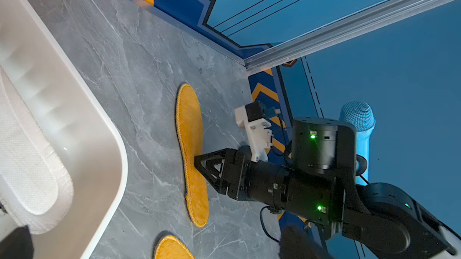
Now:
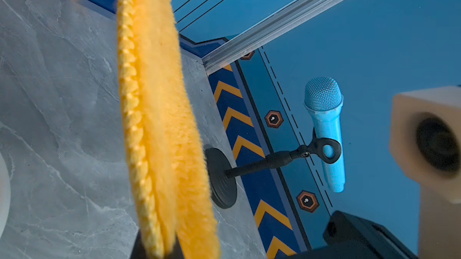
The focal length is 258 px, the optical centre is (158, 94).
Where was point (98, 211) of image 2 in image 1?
[160, 184]
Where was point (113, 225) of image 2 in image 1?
[169, 196]
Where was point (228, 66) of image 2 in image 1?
[269, 70]
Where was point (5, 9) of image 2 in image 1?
[104, 21]
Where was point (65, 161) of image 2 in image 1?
[140, 144]
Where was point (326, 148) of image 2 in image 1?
[356, 162]
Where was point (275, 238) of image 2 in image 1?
hidden
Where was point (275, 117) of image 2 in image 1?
hidden
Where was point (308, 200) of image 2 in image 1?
hidden
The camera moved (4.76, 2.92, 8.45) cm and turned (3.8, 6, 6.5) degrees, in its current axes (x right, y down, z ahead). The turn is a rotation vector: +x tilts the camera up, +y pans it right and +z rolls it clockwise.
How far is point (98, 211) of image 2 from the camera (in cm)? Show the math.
In image 1: (160, 184)
Lens distortion: small, but non-square pixels can throw off triangulation
Depth by eye ≈ 29.7 cm
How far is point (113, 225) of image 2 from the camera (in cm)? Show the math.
In image 1: (169, 196)
Lens distortion: small, but non-square pixels can throw off triangulation
Depth by eye ≈ 30.4 cm
